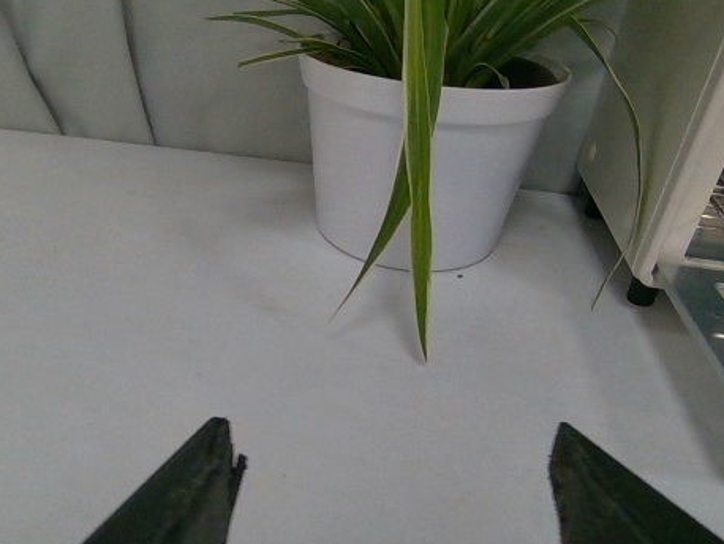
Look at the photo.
For the fingers to line up with the pot @ (429,151), the hand should shift 4.1 cm right.
Measured sideways from the fingers, the position of the oven @ (720,109) is 20.1 cm right.
Measured along the approach axis, the fingertips are short of the pot @ (429,151) by 22.7 cm.
